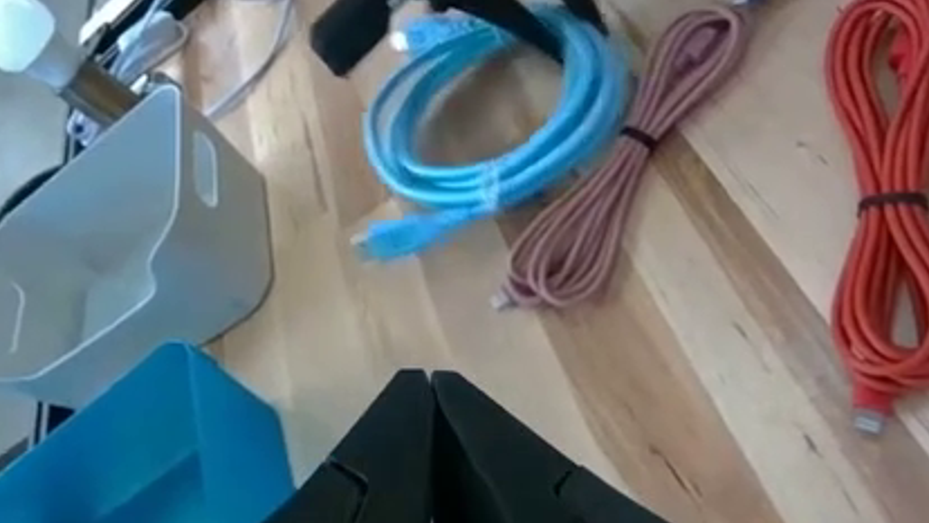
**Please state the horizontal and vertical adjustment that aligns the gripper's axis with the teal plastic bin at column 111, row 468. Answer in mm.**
left 156 and down 174

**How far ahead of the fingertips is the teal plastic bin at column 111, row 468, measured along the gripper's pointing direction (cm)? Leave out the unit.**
25

